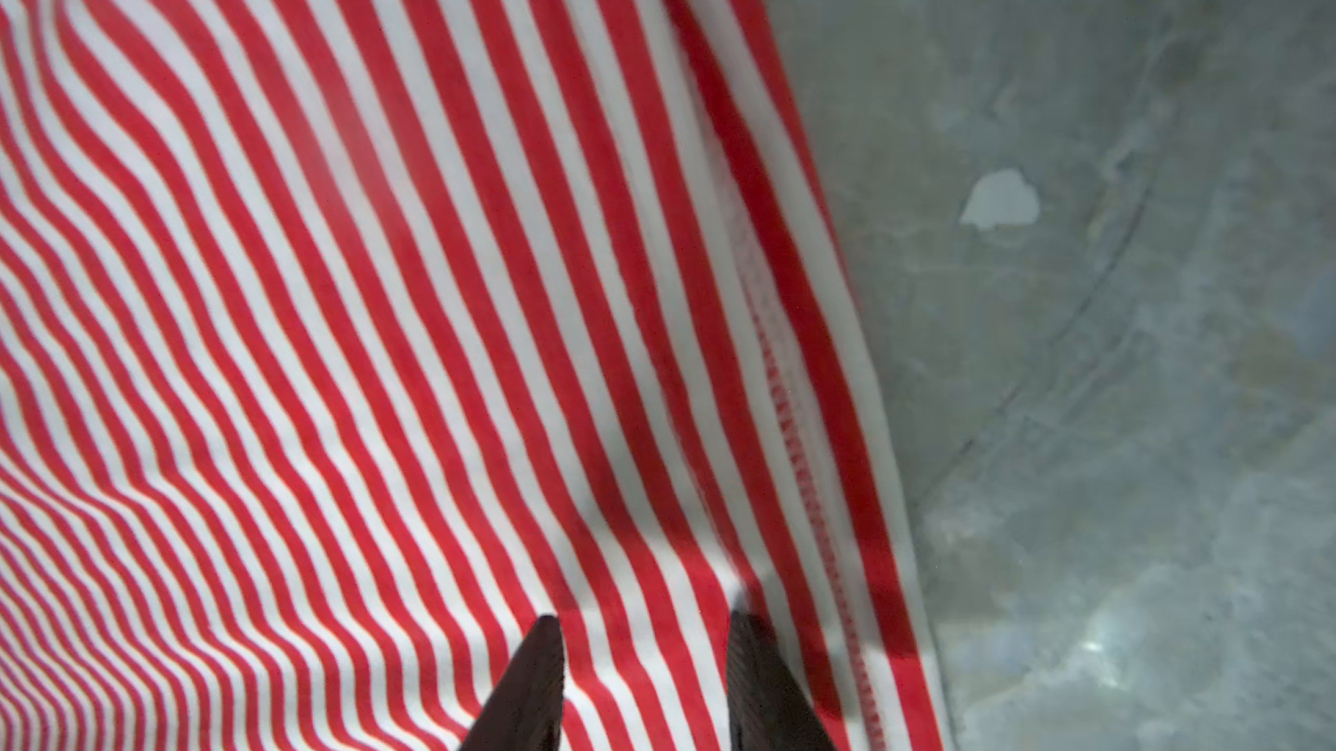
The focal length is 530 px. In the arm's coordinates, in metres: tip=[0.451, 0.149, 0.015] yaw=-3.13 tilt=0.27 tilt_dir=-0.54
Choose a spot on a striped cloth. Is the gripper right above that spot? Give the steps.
Striped cloth: at (367, 348)
Where the gripper would land: (638, 618)
Error right in the image ≈ -0.049 m
Error up in the image ≈ 0.047 m
Image right, in the arm's axes = (cos(yaw), sin(yaw)) = (cos(-3.13), sin(-3.13)) = (-1.000, -0.012)
Image up, in the arm's axes = (-sin(yaw), cos(yaw)) = (0.012, -1.000)
Move = error right × image right + error up × image up = -0.049 × (-1.000, -0.012) + 0.047 × (0.012, -1.000) = (0.050, -0.046) m
Target = tip + move = (0.451, 0.149) + (0.050, -0.046) = (0.501, 0.103) m
Length of the move = √(0.050² + (-0.046)²) = 0.068 m
Lined up (within 0.02 m)? 0.068 ≥ 0.02, so no
